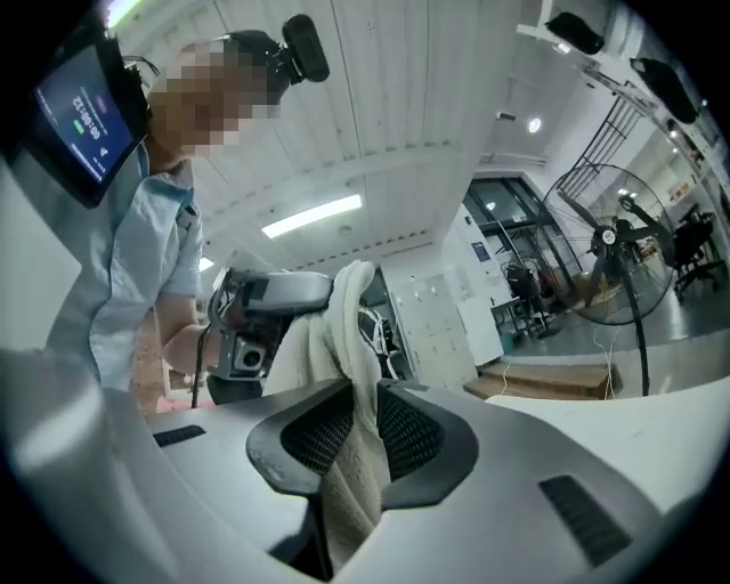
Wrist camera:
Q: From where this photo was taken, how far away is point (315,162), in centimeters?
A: Around 152.4 cm
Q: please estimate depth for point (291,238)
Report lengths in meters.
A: Around 2.542 m
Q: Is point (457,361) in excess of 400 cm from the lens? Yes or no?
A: No
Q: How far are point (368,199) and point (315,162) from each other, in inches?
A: Around 35.5 in
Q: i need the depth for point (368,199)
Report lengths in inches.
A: Around 87.2 in
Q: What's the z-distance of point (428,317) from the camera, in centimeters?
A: Around 251.1 cm
